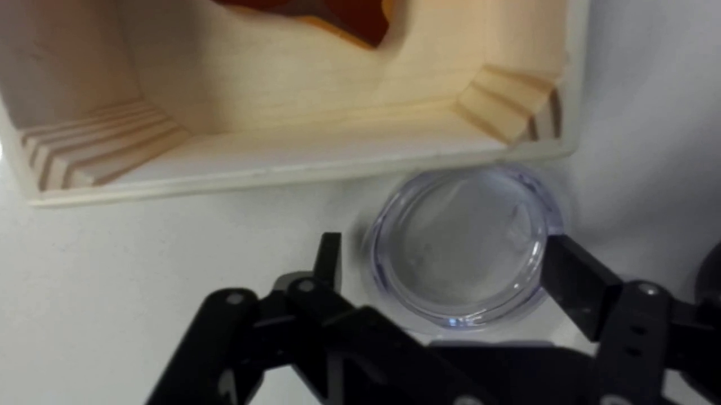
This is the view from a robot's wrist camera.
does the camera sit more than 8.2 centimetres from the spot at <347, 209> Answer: yes
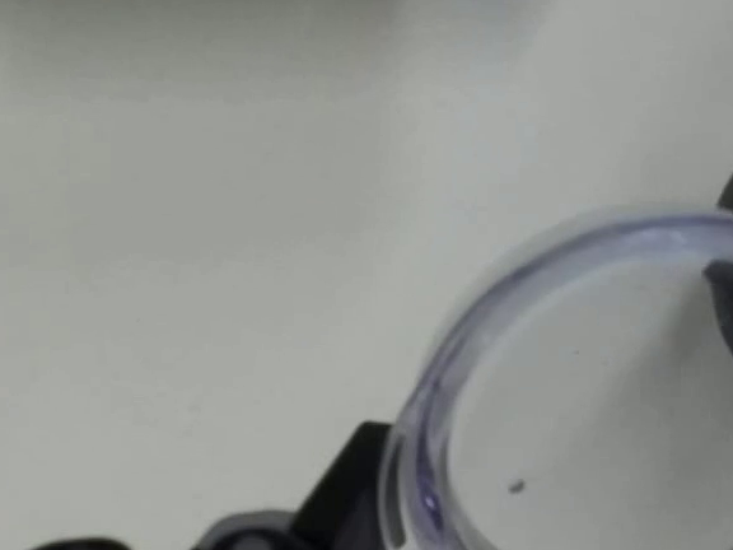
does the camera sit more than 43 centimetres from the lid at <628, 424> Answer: no
